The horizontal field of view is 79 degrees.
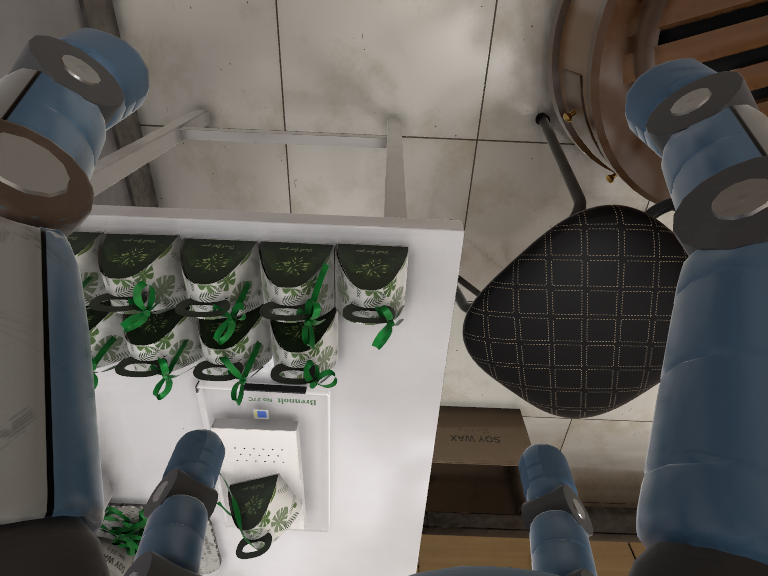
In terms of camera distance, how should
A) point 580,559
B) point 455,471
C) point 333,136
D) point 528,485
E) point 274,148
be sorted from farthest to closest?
point 455,471
point 274,148
point 333,136
point 528,485
point 580,559

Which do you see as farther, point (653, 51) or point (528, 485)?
point (653, 51)

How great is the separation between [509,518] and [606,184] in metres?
1.283

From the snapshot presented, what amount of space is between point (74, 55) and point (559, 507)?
207mm

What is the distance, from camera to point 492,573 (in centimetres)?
3.6

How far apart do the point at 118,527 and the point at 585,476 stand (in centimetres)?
158.0

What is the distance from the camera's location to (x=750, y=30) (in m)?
0.599

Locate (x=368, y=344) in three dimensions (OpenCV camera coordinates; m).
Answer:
(-0.017, 0.060, 0.491)

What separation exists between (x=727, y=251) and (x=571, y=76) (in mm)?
939

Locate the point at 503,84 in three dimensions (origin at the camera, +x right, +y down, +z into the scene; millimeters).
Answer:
(264, -449, 1019)

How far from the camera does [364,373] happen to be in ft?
1.682

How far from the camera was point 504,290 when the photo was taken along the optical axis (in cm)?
77.7

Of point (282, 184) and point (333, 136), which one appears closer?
point (333, 136)

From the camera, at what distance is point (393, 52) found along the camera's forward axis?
0.989m

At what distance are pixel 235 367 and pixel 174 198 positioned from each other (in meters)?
0.907

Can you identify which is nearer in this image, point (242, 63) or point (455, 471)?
point (242, 63)

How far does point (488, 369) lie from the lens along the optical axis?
87.0 centimetres

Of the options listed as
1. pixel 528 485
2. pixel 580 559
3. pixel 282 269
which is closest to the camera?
pixel 580 559

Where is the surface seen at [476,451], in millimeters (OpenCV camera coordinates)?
(276, 488, 1377)

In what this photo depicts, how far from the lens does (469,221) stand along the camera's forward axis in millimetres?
1188

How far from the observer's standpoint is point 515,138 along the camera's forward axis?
107.9 centimetres

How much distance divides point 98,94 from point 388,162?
675 mm

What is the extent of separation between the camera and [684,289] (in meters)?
0.073
